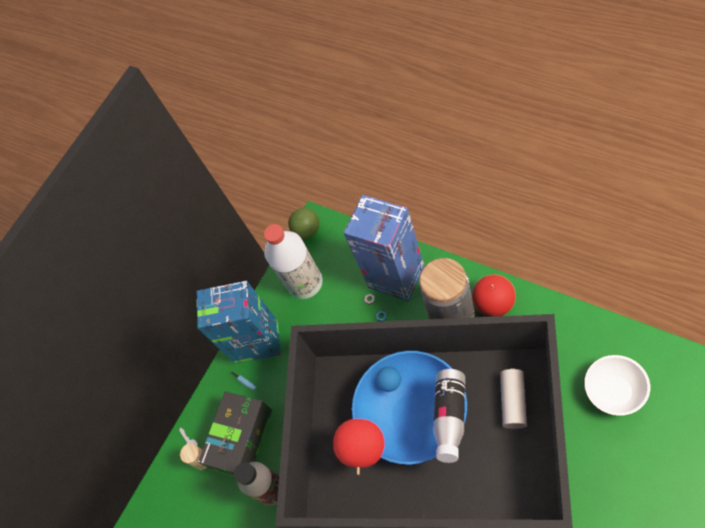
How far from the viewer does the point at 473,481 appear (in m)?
1.15

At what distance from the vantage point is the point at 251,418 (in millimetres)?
1217

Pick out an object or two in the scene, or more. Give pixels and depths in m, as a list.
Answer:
- cylinder (192, 456): 1.211 m

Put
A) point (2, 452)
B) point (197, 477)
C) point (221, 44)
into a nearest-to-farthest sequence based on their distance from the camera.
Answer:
point (197, 477)
point (2, 452)
point (221, 44)

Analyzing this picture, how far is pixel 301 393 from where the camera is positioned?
119.9 centimetres

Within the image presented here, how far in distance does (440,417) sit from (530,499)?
0.19 m

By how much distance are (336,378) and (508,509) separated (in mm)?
340

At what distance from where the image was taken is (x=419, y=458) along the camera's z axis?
1154 mm

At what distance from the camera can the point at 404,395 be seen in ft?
4.04

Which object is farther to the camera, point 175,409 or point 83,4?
point 83,4

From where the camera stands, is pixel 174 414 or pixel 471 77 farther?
pixel 471 77

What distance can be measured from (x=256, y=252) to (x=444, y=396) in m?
0.90

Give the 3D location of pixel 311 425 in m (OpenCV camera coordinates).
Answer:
(-0.066, 0.262, 1.243)

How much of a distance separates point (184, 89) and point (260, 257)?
3.237ft

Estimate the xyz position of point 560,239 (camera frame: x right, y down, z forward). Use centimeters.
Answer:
(56.6, -6.6, 209.6)

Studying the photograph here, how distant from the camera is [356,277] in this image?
4.434 feet

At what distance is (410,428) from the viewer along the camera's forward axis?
120.6 cm

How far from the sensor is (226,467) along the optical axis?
46.86 inches
